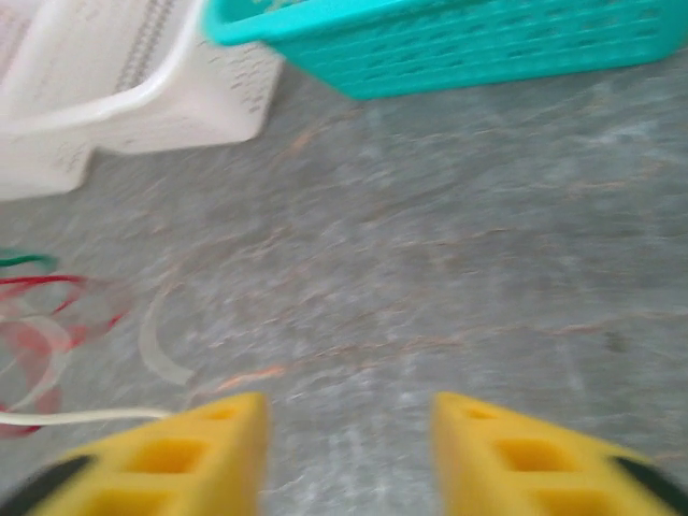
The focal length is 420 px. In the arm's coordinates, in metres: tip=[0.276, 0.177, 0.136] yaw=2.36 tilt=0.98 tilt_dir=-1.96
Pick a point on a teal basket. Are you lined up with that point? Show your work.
Teal basket: at (373, 48)
Going straight down, the gripper lands at: (484, 426)
Error right in the image ~ -0.018 m
Error up in the image ~ 0.183 m
Image right, in the arm's axes = (cos(yaw), sin(yaw)) = (cos(2.36), sin(2.36)) = (-0.710, 0.704)
Image up, in the arm's axes = (-sin(yaw), cos(yaw)) = (-0.704, -0.710)
Move = error right * image right + error up * image up = -0.018 * (-0.710, 0.704) + 0.183 * (-0.704, -0.710) = (-0.116, -0.143) m
Target = tip + move = (0.276, 0.177) + (-0.116, -0.143) = (0.160, 0.034) m
Distance to move = sqrt((-0.116)**2 + (-0.143)**2) = 0.184 m
Lined up (within 0.02 m)? 0.184 >= 0.02, so no
